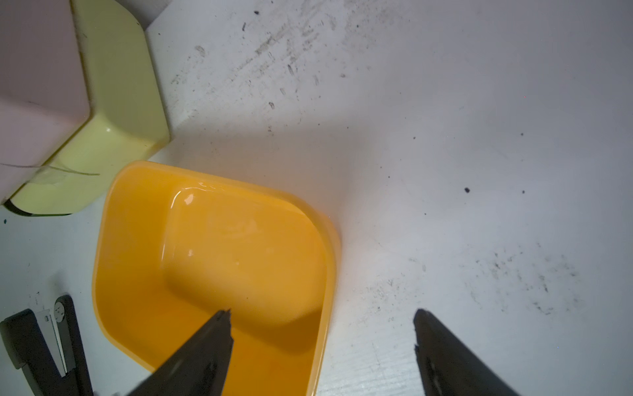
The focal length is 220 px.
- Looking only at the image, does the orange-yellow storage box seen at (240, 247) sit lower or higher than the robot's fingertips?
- higher
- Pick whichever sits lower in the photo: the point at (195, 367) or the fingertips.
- the point at (195, 367)
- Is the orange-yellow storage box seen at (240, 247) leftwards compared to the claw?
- yes
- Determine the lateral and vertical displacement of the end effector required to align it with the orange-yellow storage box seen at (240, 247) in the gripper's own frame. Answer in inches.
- left by 3.4 in and down by 2.5 in
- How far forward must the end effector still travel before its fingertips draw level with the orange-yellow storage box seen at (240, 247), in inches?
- 5.0 in
